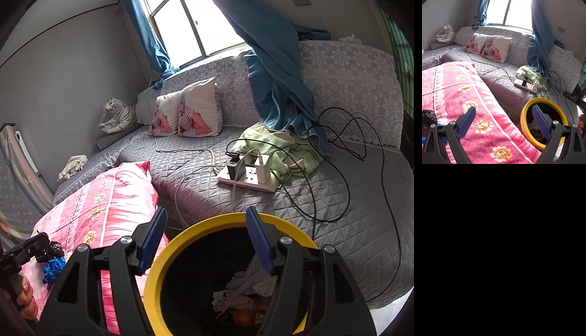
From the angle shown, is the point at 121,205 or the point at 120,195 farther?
the point at 120,195

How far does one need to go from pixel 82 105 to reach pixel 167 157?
203.8 cm

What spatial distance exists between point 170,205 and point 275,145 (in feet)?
1.575

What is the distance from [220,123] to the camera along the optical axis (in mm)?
945

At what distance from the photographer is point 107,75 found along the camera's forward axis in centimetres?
181.9

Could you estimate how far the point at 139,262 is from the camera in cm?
6.3

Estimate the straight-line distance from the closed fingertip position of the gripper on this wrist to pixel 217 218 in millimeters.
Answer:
158

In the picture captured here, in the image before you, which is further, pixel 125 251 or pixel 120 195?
pixel 120 195

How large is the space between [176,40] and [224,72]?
1254mm

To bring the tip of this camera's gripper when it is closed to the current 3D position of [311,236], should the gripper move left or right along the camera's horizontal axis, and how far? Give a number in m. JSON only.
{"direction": "right", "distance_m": 0.226}

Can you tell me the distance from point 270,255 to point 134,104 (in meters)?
2.655

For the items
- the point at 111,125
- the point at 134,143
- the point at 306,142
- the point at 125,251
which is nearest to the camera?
the point at 125,251

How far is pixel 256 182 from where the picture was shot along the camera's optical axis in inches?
17.29

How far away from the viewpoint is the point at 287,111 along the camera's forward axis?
1.821 ft

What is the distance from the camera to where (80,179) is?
3.918ft

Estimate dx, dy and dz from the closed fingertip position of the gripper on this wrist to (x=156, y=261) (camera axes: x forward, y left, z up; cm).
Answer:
(10.3, 8.9, -12.7)

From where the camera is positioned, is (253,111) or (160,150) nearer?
(253,111)

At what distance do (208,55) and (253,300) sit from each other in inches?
74.99

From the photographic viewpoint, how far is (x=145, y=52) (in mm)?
1467

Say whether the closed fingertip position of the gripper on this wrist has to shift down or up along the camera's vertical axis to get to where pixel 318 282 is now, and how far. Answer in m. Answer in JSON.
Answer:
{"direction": "down", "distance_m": 0.018}

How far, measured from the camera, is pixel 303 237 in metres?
0.189

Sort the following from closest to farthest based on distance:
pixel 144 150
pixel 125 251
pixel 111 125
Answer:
pixel 125 251 < pixel 144 150 < pixel 111 125

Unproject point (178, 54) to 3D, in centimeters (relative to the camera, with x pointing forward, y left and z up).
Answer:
(163.6, 37.0, 144.8)

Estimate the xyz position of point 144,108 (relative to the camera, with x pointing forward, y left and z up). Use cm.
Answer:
(186.3, 80.6, 78.2)

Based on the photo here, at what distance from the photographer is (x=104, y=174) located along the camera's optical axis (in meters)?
0.566

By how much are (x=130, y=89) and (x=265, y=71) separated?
7.565 ft

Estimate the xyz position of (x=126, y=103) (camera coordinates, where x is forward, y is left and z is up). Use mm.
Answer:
(2142, 1269, 1023)
